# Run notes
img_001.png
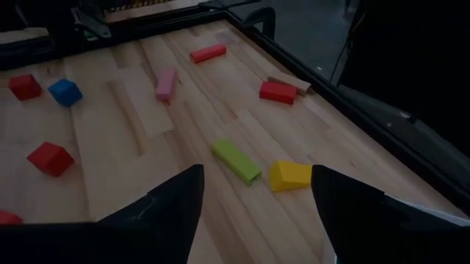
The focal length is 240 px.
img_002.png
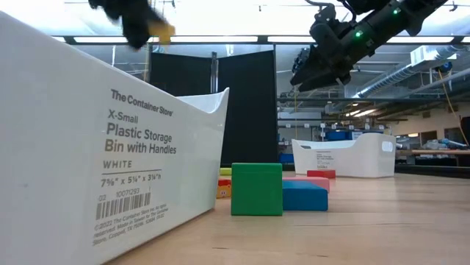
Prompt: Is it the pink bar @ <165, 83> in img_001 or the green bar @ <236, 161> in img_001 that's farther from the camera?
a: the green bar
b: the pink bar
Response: b

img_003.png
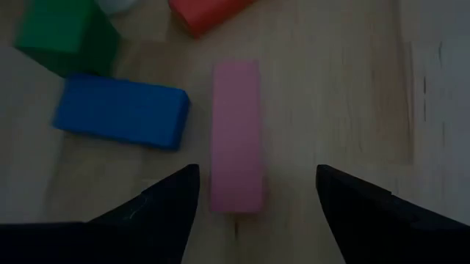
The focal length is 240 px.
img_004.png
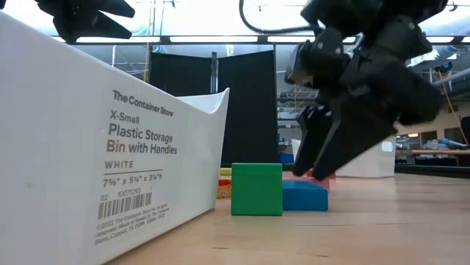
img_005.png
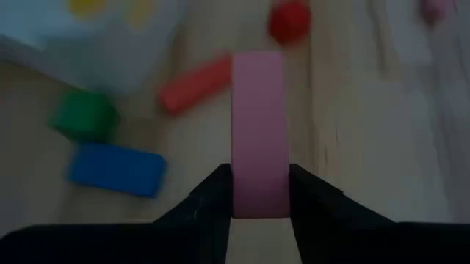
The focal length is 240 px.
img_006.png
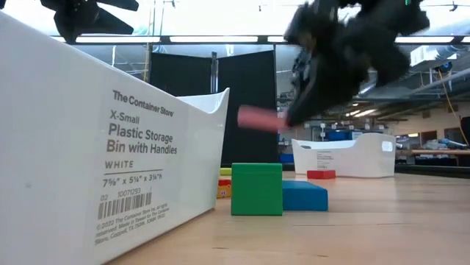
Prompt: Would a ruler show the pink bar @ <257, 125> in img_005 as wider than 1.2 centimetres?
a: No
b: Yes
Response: b

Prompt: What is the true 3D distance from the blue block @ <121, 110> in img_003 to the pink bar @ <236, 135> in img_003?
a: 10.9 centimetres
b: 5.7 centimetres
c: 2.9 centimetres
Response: b

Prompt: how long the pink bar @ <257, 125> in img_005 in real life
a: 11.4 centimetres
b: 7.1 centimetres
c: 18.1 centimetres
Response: b

